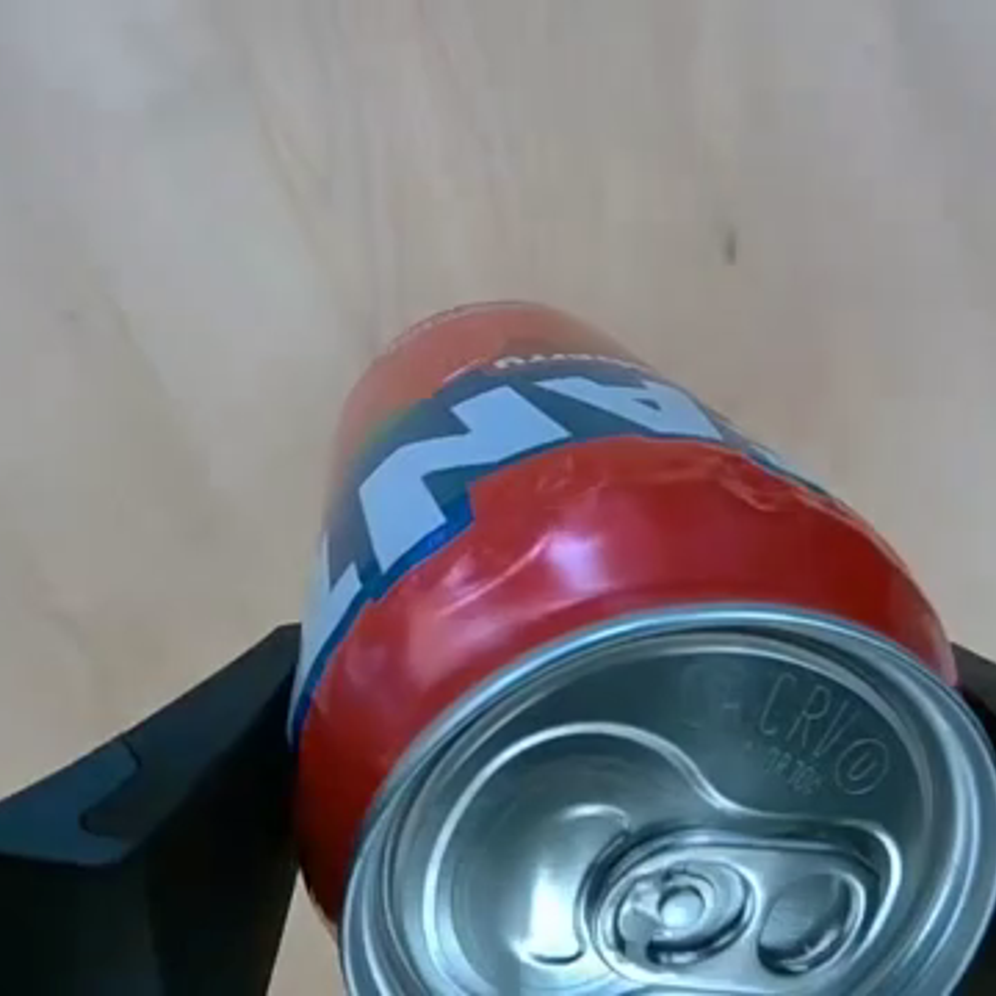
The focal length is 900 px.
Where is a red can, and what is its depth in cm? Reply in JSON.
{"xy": [560, 507], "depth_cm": 7.2}
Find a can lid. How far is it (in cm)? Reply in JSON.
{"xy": [687, 814], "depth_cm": 7.2}
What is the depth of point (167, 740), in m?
0.07
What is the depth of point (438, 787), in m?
0.07
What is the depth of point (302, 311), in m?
0.21
